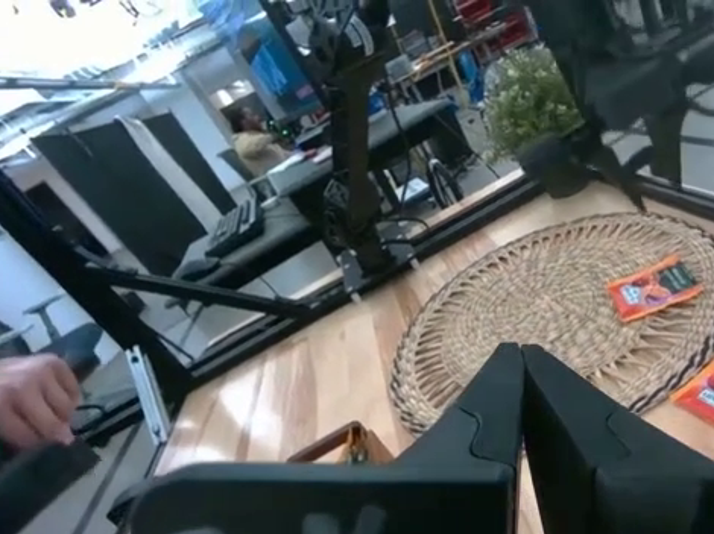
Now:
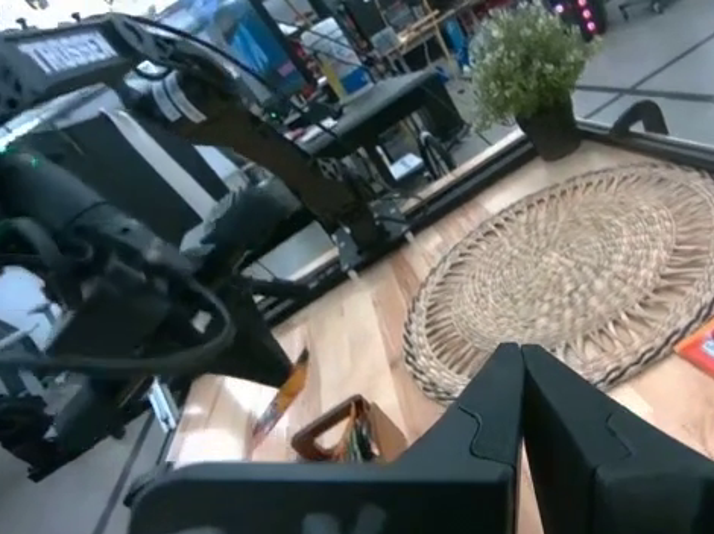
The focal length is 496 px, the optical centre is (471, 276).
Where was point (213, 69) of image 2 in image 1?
moved
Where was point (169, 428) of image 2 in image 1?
[159, 441]
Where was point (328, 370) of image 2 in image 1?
[326, 394]
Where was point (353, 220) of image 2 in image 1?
[359, 244]
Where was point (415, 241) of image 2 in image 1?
[420, 268]
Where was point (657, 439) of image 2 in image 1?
on the gripper
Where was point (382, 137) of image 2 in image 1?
[391, 161]
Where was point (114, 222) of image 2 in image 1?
moved
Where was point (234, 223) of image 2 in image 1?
moved
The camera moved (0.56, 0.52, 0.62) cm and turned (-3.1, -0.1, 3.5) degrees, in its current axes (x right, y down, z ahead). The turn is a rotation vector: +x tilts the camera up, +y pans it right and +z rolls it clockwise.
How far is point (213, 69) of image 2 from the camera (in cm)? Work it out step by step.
Same point in image 1: it moved, so can't triangulate
Depth by eye: about 48.0 cm
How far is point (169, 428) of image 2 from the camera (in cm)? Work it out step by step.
Same point in image 1: (159, 441)
Lens distortion: small
Without the rotation = (159, 441) rotated by (3.1, 0.1, -3.5) degrees = (175, 430)
Disparity in x = 175 - 169 = 6 px, too small to triangulate
Depth by eye: about 67.7 cm
